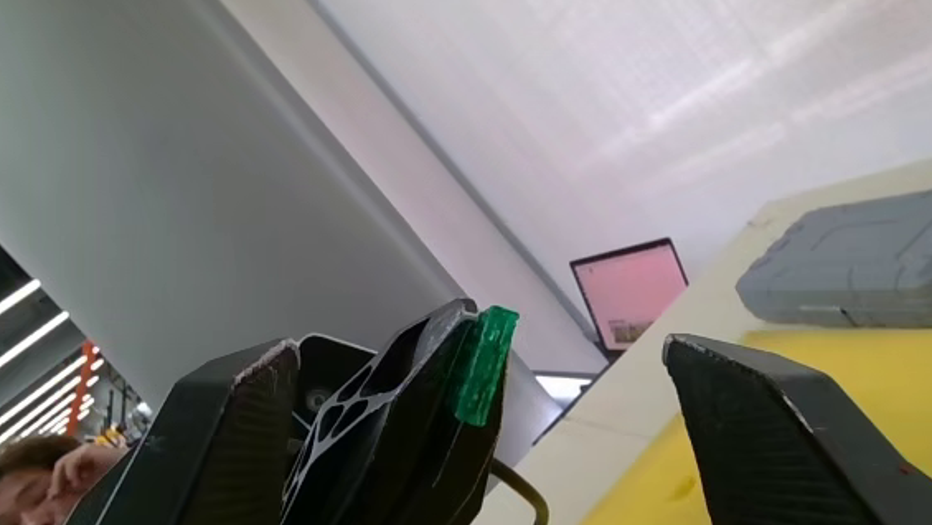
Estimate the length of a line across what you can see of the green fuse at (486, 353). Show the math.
Actual span ≈ 2.0 cm
Endpoints: (464, 424), (502, 307)
Span in pixels = √((502 − 464)² + (424 − 307)²) = 123 px
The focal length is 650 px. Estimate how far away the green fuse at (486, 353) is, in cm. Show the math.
Depth = focal length × actual span ÷ span in pixels = 650 × 2.0 ÷ 123 = 10.6 cm
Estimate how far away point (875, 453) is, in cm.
6.5
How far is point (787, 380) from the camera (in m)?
0.074
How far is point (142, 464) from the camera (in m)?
0.064
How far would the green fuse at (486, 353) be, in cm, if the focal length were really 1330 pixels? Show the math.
Depth = focal length × actual span ÷ span in pixels = 1330 × 2.0 ÷ 123 = 21.6 cm
